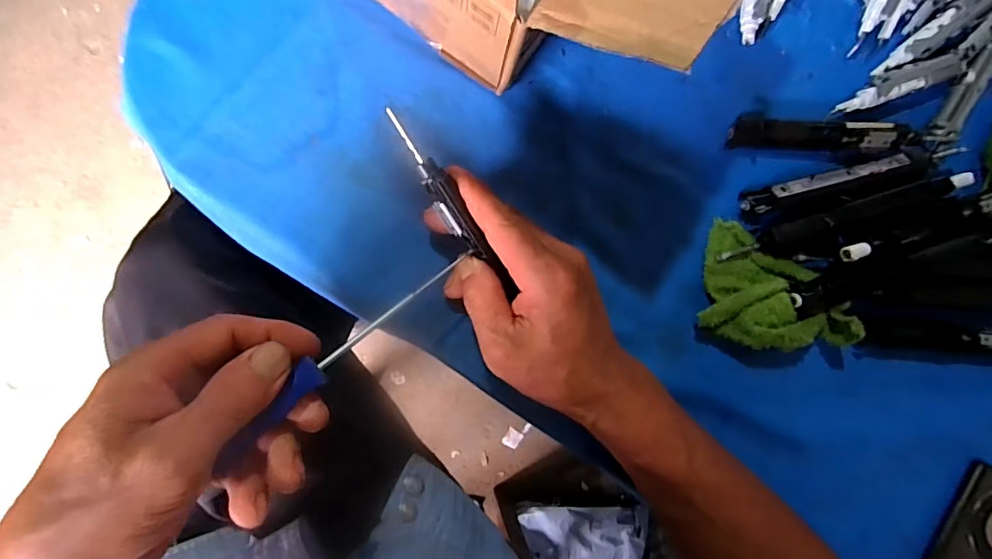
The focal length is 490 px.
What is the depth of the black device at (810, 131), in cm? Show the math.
Opposite edges: (728, 131), (919, 136)
Physical span ~ 13.5 cm
Span in the image = sqrt((919 - 728)**2 + (136 - 131)**2) = 191 px
Distance = focal length * physical span / span in the image = 490 * 13.5 / 191 = 34.6 cm
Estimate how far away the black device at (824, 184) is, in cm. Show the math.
Opposite edges: (740, 212), (931, 161)
Physical span ~ 13.9 cm
Span in the image = sqrt((931 - 740)**2 + (212 - 161)**2) = 198 px
Distance = focal length * physical span / span in the image = 490 * 13.9 / 198 = 34.4 cm
